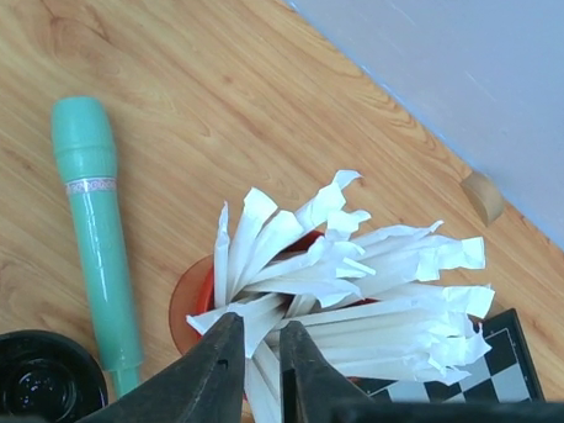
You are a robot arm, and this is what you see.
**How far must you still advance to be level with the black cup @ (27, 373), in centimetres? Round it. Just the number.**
9

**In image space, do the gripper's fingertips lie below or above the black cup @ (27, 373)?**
Above

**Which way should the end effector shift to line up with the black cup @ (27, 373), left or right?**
left

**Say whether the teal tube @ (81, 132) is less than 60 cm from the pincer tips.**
Yes

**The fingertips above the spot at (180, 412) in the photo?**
Yes

